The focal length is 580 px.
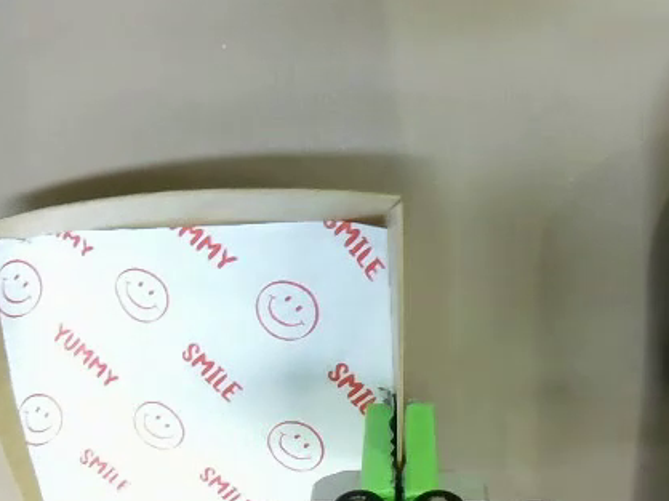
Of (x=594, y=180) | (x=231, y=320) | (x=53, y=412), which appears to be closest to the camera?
(x=594, y=180)

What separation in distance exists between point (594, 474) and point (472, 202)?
90 millimetres

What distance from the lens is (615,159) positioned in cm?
13.2

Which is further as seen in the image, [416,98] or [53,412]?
[53,412]

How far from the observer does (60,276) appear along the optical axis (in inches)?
6.53

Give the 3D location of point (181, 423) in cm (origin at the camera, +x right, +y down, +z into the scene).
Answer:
(-4.8, 5.2, 16.9)

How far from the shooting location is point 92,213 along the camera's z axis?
157mm

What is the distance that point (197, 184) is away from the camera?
6.12 inches

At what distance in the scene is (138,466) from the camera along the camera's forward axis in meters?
0.18

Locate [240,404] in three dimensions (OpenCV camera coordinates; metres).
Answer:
(-0.028, 0.044, 0.163)

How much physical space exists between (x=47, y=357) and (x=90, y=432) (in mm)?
29

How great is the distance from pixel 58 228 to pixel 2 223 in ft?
0.07

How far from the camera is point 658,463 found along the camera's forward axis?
0.15 meters

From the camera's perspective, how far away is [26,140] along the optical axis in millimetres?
164

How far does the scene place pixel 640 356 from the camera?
141 mm

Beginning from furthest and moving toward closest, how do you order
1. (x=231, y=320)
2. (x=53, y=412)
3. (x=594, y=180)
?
1. (x=53, y=412)
2. (x=231, y=320)
3. (x=594, y=180)

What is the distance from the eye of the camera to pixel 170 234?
6.08 inches

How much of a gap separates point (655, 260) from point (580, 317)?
0.084 feet

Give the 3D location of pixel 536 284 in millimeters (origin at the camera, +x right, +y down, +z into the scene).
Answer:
(52, 8, 143)

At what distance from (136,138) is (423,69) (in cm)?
8.1

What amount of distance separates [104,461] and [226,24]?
0.14 m

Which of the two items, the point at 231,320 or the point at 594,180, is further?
the point at 231,320

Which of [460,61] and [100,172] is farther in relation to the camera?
[100,172]
